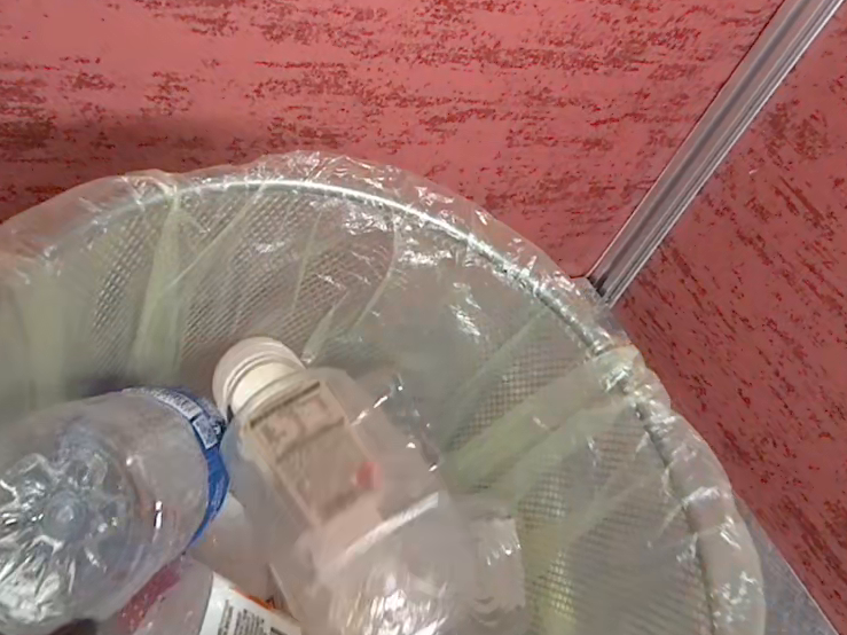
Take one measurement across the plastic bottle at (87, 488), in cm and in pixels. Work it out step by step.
Actual size ≈ 6.5 cm
Edge pixels: (68, 403), (115, 612)
Size in pixels = √((115 − 68)² + (612 − 403)²) = 214 px
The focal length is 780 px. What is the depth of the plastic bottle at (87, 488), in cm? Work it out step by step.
Depth = focal length × actual size / size in pixels = 780 × 6.5 / 214 = 23.7 cm
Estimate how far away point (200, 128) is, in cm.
46.9
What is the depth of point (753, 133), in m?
0.793
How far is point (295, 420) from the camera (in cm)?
35.1
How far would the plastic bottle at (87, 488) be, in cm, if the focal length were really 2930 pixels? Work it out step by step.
Depth = focal length × actual size / size in pixels = 2930 × 6.5 / 214 = 89.0 cm
